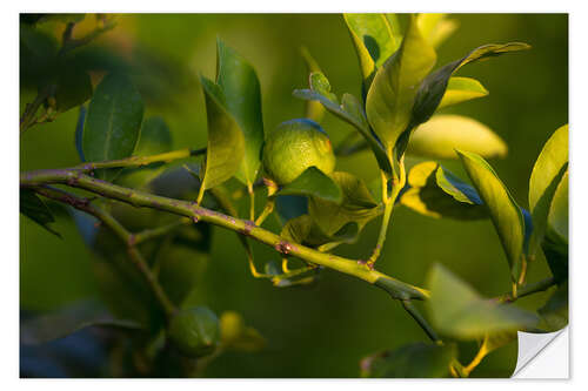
> The green unripe fruit near (296, 150) less wide than 1 cm? Yes or no?
No
> Give your best guess for how wide the thin twig near (221, 222) is. Answer in cm. Use a full sentence.
To grasp the thin twig near (221, 222), the gripper must open about 0.5 cm.
